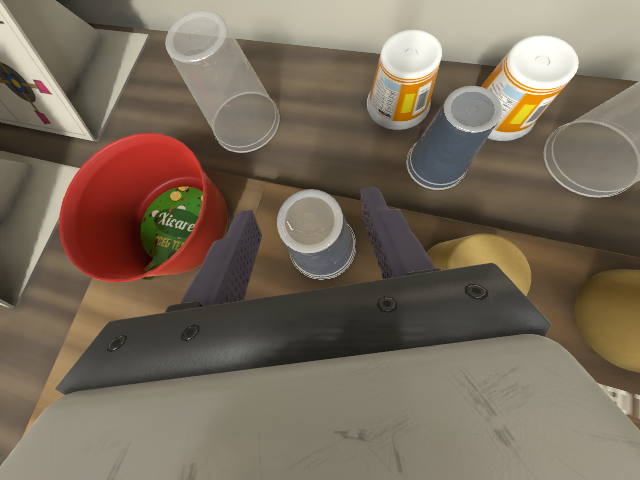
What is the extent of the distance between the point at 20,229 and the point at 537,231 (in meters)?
0.633

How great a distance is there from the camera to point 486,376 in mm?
42

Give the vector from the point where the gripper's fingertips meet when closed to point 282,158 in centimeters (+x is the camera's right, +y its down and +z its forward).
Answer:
(-4.1, -8.7, 16.0)

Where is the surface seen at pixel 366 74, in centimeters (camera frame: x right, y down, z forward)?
(6.2, -22.0, 32.6)

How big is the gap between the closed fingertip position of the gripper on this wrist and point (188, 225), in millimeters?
200

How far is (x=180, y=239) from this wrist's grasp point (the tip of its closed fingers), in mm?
204

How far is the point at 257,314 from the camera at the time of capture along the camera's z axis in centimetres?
6.4

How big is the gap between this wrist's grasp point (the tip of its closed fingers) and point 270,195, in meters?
0.131

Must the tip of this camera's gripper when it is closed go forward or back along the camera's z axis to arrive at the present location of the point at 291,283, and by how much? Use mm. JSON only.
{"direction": "forward", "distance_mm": 94}

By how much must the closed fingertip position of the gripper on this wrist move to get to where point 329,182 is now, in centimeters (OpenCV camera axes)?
(1.9, -5.3, 14.6)

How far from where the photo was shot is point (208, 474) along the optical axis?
0.039 m

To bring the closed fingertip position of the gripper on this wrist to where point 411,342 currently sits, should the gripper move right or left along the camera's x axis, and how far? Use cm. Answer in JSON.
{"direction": "right", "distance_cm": 2.6}

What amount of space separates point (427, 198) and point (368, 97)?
15.4 cm

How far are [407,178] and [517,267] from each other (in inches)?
5.94

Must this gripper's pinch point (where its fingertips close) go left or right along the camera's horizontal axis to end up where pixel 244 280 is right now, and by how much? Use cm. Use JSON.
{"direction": "left", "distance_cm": 2.9}

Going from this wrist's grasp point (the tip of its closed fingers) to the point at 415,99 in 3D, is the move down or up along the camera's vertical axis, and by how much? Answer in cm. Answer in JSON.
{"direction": "up", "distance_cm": 13.6}

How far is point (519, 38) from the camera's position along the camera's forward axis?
0.297m

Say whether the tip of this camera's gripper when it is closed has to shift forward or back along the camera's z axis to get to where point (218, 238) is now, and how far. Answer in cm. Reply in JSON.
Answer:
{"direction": "forward", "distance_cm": 11.8}

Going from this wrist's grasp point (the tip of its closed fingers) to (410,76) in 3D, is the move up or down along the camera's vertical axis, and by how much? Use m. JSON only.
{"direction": "up", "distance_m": 0.144}

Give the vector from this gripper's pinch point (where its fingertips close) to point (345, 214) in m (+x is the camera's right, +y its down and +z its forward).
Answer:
(0.034, -0.010, 0.104)
